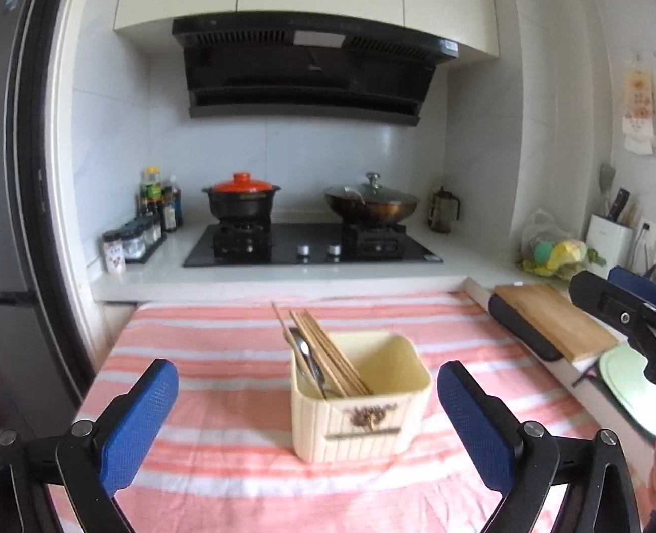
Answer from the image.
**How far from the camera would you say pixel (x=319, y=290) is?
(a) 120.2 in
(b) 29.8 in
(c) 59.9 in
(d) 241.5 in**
b

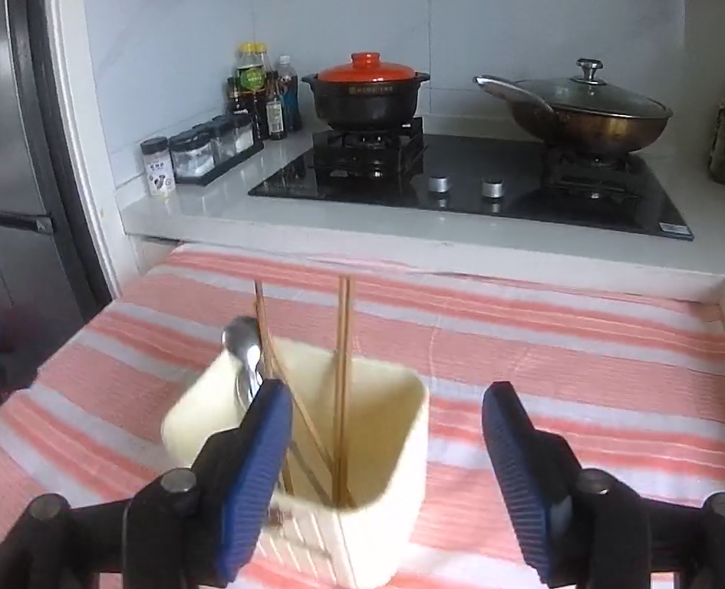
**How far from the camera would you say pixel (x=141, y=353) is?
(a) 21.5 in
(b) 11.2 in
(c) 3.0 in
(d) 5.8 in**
a

